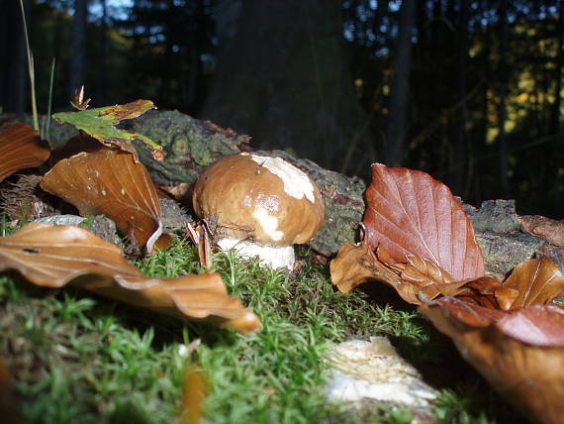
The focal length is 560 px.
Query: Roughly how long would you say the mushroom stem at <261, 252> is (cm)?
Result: About 3.5 centimetres.
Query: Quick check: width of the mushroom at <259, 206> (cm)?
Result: About 5.5 centimetres.
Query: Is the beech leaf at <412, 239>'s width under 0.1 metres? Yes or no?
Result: Yes.
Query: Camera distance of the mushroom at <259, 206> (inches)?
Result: About 9.1 inches.
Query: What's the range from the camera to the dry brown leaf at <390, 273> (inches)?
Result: About 9.3 inches.
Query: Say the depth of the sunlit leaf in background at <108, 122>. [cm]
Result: About 23.2 centimetres.
